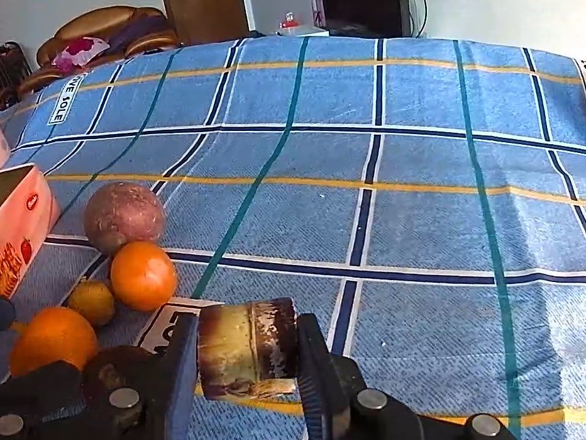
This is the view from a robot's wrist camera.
Question: Would a 0.09 metres slot accommodate the tangerine near (143, 272) widthwise? Write 1 for yes and 0 for no.
Answer: 1

Question: The blue checked cloth — depth (m)?
Answer: 0.224 metres.

